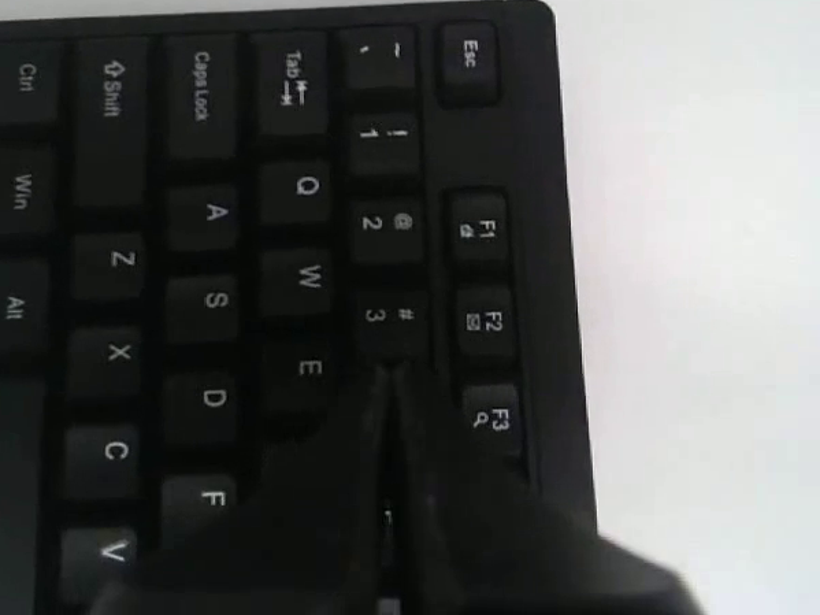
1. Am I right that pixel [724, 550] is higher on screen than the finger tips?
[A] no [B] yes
[A]
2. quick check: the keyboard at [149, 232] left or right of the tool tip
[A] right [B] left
[B]
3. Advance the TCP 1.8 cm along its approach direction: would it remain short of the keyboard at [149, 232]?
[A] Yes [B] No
[A]
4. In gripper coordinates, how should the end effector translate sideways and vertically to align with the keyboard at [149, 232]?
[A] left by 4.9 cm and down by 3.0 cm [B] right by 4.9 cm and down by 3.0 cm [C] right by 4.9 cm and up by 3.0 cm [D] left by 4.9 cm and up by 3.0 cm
[D]
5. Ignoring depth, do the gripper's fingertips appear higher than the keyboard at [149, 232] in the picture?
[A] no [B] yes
[A]
